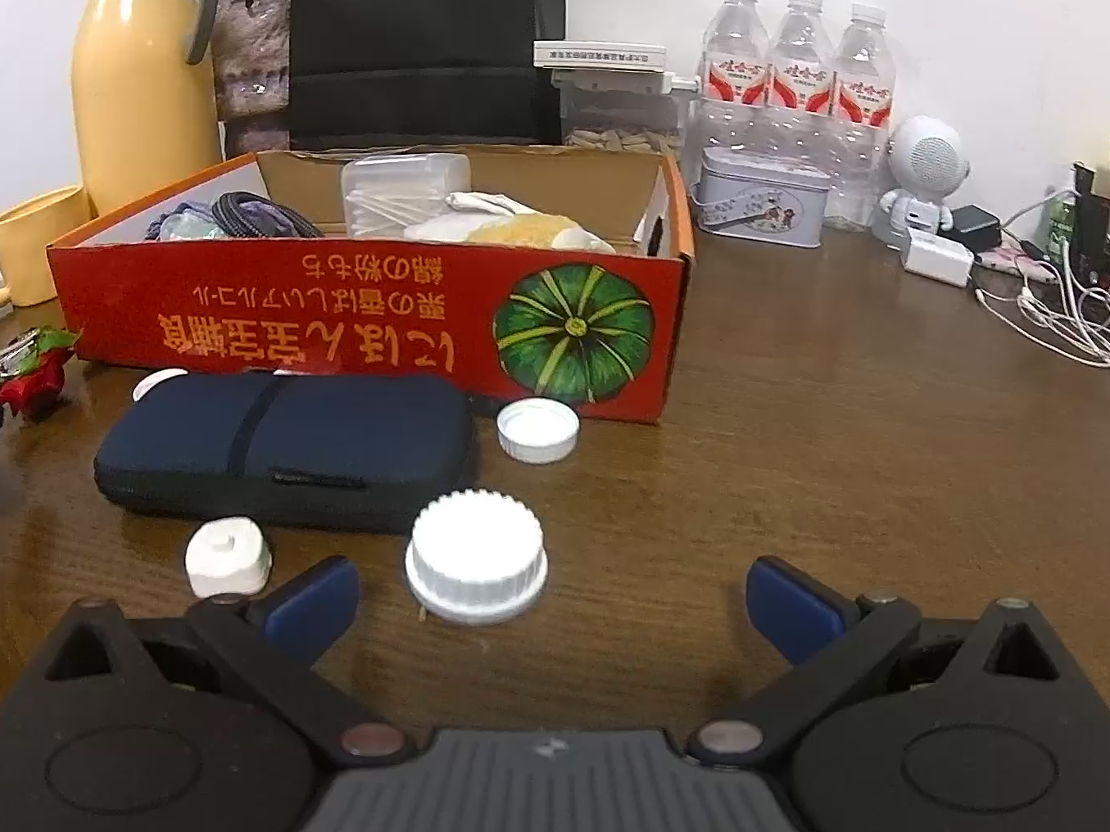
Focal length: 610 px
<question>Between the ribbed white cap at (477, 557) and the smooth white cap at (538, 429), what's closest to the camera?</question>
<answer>the ribbed white cap</answer>
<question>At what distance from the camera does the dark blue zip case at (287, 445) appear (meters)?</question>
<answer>0.182 meters</answer>
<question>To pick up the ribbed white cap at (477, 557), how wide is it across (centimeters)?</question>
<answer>4.1 centimeters</answer>
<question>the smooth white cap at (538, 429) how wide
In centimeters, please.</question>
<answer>3.0 centimeters</answer>
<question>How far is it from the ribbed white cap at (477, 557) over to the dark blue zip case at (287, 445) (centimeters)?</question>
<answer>7.2 centimeters</answer>
